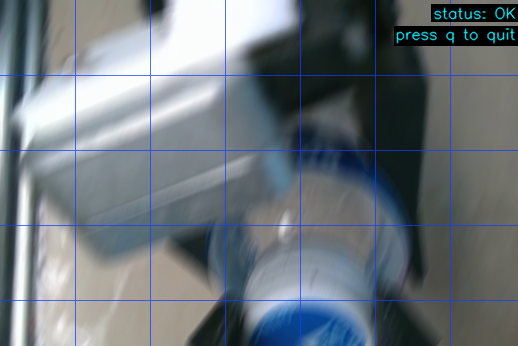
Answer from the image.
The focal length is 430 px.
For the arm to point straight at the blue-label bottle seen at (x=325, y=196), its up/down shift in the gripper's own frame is 0.3 inches up.
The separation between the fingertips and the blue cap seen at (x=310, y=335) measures 0.5 inches.
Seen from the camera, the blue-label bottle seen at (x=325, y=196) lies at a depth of 4.9 inches.
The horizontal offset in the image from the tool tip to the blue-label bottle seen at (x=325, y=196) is 0.2 inches to the right.
